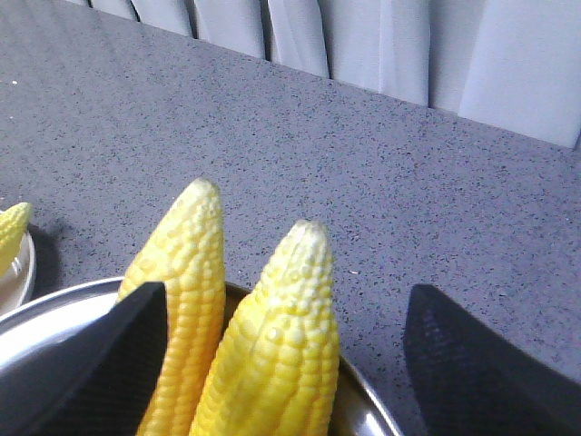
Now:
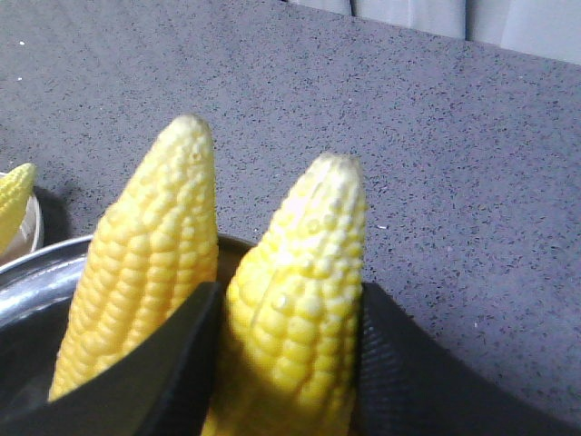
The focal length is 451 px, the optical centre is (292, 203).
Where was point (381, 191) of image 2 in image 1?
[354, 239]
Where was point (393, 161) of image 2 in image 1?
[364, 212]
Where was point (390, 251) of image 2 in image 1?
[361, 294]
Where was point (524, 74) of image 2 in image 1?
[477, 140]
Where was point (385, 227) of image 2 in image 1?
[357, 272]
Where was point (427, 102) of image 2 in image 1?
[394, 161]
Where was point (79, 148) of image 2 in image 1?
[70, 187]
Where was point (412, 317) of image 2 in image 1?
[380, 355]
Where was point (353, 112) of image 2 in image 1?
[329, 166]
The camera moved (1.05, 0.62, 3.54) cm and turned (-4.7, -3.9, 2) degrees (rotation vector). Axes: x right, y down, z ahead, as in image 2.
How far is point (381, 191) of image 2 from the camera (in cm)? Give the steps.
Match in image 1: (354, 239)
Lens distortion: small
With the camera's turn undone = (354, 239) rotated by (4.7, 3.9, -2) degrees = (386, 199)
Parallax in y = 199 − 191 = 8 px, too small to triangulate
Depth by eye ≈ 32.8 cm
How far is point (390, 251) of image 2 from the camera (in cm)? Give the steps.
Match in image 1: (361, 294)
Lens distortion: small
With the camera's turn undone = (361, 294) rotated by (4.7, 3.9, -2) degrees = (394, 254)
Parallax in x = 394 − 390 = 4 px, too small to triangulate
Depth by eye ≈ 29.8 cm
